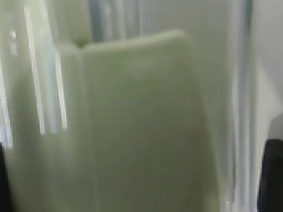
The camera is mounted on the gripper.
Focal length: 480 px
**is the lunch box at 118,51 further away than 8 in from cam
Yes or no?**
no

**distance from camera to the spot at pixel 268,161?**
112 mm

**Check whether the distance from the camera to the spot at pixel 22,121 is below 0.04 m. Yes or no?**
no

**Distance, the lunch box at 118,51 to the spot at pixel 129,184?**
25 mm

